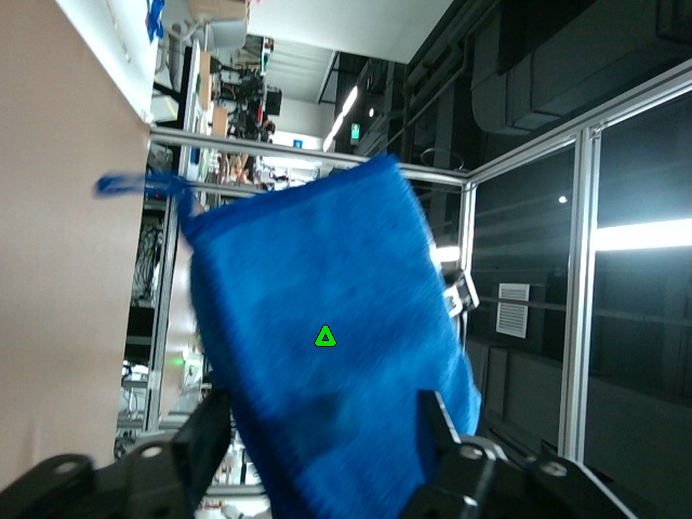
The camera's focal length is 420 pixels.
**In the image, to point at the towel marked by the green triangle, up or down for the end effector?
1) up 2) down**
1)

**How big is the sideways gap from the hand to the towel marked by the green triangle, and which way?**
0.1cm to the right

